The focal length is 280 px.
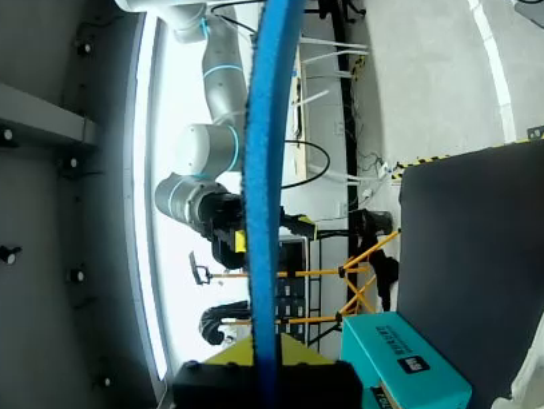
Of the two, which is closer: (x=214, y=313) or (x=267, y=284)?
(x=267, y=284)

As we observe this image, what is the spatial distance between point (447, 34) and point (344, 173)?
211.6cm

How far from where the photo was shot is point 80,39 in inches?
96.43

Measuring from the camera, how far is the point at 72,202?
8.751 ft

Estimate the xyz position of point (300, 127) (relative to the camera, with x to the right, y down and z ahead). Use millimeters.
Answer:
(279, -768, 2729)

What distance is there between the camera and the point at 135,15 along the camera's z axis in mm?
2763

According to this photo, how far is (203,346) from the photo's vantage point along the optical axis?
3.296m

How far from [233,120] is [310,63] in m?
2.917

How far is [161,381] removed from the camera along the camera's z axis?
2.930 meters

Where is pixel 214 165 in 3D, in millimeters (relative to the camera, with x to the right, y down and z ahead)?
(-113, -79, 547)

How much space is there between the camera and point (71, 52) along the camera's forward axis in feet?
7.749

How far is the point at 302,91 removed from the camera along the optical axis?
8.811 feet

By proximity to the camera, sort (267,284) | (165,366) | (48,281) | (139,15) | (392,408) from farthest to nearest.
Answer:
(165,366) > (139,15) > (48,281) > (392,408) > (267,284)

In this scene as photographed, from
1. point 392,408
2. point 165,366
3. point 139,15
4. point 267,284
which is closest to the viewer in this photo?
point 267,284

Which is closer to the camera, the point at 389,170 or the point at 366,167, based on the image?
the point at 389,170

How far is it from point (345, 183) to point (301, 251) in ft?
3.400

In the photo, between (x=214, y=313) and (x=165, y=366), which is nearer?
(x=214, y=313)

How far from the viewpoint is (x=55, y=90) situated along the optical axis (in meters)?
2.200

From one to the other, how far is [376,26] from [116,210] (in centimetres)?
337.1

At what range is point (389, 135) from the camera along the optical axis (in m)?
2.333

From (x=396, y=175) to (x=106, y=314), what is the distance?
353.3cm

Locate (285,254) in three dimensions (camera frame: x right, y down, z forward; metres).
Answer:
(0.135, 0.498, 2.784)

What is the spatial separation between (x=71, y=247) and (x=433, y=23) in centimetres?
393.1
